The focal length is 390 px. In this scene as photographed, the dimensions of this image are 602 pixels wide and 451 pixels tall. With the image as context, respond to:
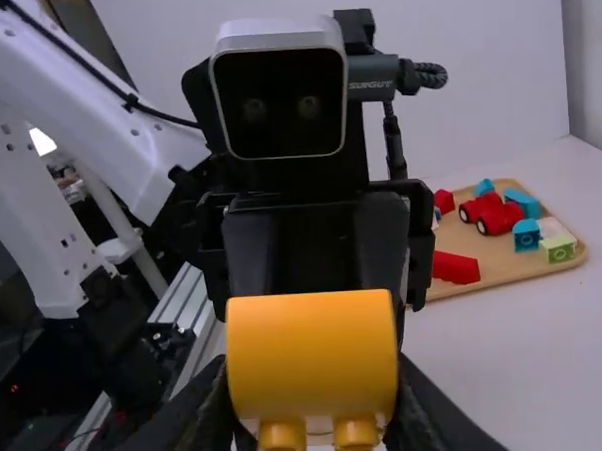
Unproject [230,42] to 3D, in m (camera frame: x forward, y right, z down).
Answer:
(0.113, -0.020, -0.053)

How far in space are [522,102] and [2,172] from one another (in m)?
0.79

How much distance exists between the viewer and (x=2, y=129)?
1.052 feet

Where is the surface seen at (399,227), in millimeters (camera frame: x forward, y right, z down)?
(137, 35, 1)

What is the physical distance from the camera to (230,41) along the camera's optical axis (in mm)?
113

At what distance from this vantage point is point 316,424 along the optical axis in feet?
0.27

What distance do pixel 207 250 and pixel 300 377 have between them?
0.340 feet

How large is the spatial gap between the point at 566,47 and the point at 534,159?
206 mm

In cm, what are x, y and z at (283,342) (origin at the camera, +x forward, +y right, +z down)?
(7.2, -0.3, 2.2)

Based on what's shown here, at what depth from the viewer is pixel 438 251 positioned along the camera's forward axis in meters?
0.52

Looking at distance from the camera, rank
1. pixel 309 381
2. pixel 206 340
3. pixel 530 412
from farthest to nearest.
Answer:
pixel 206 340 > pixel 530 412 > pixel 309 381

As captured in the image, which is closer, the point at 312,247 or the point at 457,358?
the point at 312,247

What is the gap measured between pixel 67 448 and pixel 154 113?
0.39 metres

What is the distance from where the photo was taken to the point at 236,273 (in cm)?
12.6

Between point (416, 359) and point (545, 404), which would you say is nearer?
point (545, 404)

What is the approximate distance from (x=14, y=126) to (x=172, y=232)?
18.5 cm

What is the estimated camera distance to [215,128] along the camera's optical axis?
0.22 metres

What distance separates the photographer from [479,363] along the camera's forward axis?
39.1 centimetres

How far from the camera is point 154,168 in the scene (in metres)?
0.25

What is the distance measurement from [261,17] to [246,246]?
0.66 metres

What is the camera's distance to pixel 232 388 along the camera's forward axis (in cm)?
7.5

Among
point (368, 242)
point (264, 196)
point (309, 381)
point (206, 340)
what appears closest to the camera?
point (309, 381)
